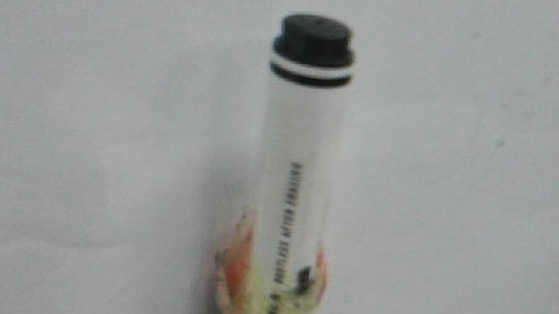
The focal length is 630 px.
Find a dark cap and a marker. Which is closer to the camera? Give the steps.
Dark cap: pixel (311, 40), depth ≈ 11.3 cm
Marker: pixel (271, 281), depth ≈ 14.0 cm
Comparison: 11.3 < 14.0
Answer: dark cap
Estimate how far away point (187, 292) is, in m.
0.161
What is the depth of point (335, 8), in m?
0.134
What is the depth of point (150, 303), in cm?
15.8
